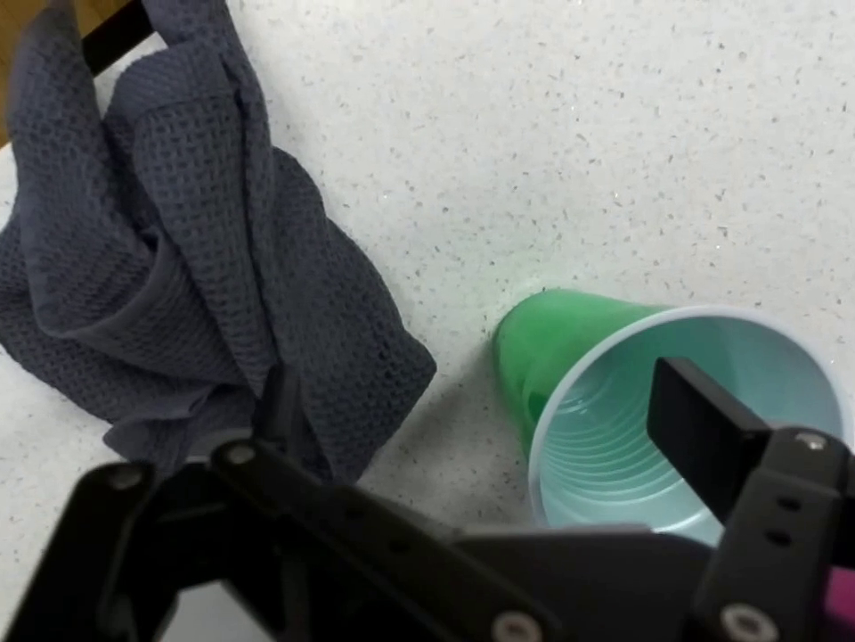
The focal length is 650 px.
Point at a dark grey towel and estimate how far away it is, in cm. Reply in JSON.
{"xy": [196, 223], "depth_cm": 20.4}
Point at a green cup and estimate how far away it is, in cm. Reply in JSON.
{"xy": [579, 334], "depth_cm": 19.6}
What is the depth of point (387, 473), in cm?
31.0
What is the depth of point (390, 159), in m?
0.277
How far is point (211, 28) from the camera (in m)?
0.220
